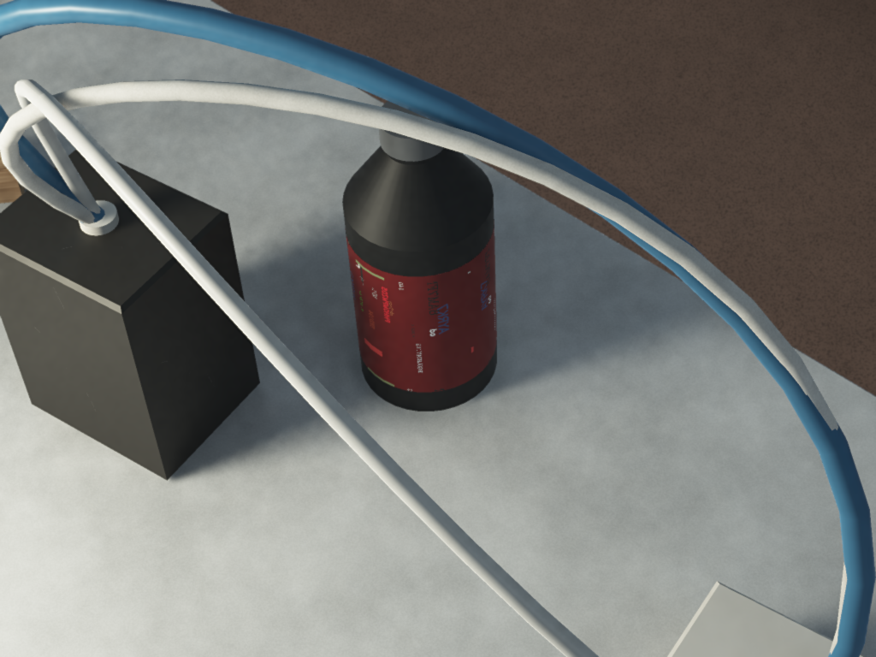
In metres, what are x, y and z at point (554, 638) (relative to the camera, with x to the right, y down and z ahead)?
(0.036, 0.097, 0.512)

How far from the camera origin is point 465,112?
53.6 centimetres

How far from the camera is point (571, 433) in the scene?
2.604 feet

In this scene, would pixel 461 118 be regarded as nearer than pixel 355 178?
Yes

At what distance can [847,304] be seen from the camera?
167.2 cm

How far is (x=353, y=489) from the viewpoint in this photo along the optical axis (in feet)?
2.547

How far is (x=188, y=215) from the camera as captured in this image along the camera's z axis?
73.1 cm

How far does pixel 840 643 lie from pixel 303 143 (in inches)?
17.97

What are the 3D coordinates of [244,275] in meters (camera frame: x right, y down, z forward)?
(-0.103, -0.028, 0.874)

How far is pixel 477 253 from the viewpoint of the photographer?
742 millimetres

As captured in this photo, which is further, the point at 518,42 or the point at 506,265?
the point at 518,42

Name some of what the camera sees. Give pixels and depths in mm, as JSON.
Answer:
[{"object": "bottle", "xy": [423, 272], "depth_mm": 733}]

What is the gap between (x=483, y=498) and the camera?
770 mm

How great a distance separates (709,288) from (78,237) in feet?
1.012

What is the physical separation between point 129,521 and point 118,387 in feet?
0.225

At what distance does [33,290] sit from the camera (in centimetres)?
73.0

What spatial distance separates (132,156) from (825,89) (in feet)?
3.791

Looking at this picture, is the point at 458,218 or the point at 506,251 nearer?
the point at 458,218
